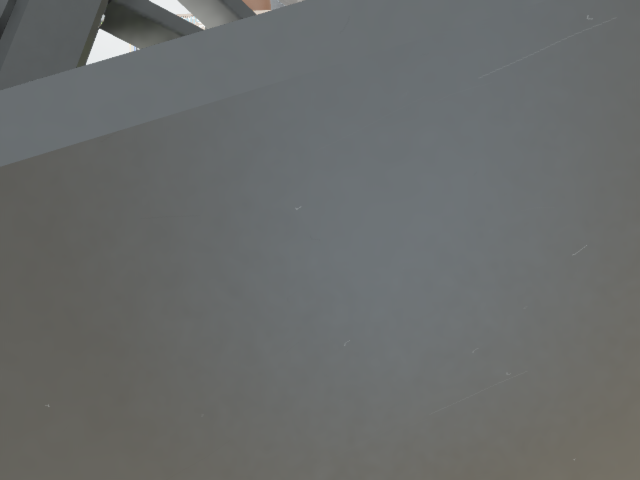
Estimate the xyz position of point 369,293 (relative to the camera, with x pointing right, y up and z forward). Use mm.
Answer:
(14, -15, 477)

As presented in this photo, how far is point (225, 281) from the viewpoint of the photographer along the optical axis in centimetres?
44.1

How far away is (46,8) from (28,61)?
0.071 feet

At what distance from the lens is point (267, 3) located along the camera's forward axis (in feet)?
3.37

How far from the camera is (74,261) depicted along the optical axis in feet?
1.33

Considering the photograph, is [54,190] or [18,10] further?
[18,10]

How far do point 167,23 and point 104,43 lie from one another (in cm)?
48.0

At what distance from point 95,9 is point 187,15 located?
42.9 cm

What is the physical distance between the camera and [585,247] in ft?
1.66

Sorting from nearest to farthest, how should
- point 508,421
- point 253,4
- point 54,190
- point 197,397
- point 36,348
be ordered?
point 54,190
point 36,348
point 197,397
point 508,421
point 253,4

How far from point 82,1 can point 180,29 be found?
0.173ft

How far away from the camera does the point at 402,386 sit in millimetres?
540

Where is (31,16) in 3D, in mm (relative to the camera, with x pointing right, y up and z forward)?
(-90, 70, 520)

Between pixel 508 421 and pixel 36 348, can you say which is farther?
pixel 508 421

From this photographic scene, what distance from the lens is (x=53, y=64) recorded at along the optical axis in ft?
1.70

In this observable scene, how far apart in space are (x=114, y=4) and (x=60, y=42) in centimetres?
5.1

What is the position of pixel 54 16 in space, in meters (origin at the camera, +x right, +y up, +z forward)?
(-0.084, 0.070, 0.525)

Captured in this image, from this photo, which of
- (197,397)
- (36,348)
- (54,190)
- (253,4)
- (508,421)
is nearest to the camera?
(54,190)

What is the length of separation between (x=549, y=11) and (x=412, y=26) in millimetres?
34

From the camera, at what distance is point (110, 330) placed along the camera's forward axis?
0.44 metres

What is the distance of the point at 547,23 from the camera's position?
1.301ft

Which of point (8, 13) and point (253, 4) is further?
point (253, 4)

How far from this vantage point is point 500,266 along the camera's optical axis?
0.49 m
